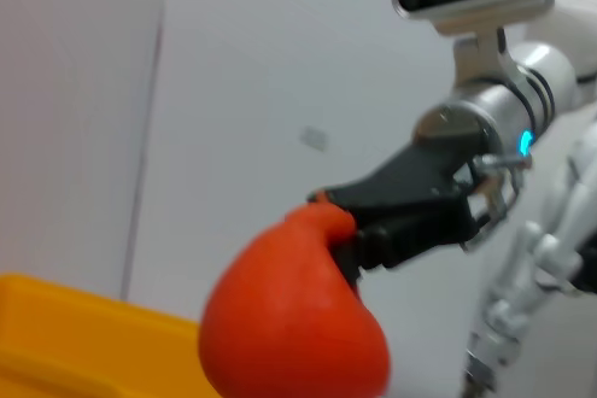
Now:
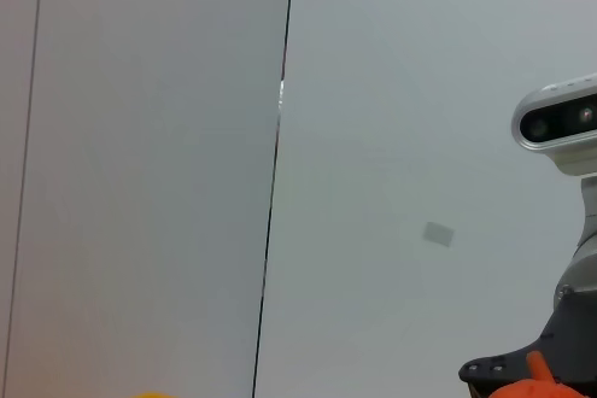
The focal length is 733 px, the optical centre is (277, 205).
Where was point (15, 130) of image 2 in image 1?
out of view
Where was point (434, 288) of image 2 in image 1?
[307, 191]
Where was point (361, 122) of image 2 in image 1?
[247, 20]
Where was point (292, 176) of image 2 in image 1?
[175, 71]
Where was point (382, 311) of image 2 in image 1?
[256, 211]
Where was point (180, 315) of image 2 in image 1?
[49, 200]
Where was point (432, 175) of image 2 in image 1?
[313, 80]
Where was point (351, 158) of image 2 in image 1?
[235, 57]
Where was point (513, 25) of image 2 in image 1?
out of view
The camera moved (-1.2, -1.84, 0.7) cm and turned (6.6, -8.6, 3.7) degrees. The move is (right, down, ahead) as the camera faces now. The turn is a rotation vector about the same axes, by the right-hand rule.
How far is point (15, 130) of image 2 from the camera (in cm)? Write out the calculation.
In image 1: out of view, so can't triangulate
Depth ≈ 49.0 cm
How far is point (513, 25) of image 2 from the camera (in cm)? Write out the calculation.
In image 1: out of view, so can't triangulate
Depth ≈ 76.9 cm
